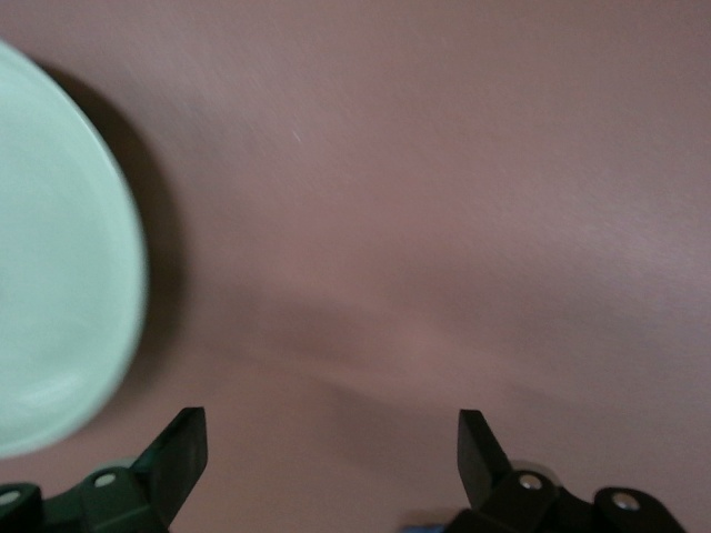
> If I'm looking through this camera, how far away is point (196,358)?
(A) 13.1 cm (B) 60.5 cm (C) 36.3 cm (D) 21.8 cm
(D)
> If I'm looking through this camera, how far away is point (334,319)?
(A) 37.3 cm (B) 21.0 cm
(B)
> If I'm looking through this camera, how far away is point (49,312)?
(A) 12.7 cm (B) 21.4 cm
(B)
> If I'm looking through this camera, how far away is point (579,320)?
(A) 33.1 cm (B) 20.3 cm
(B)
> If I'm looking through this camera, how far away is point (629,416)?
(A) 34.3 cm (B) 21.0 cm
(B)
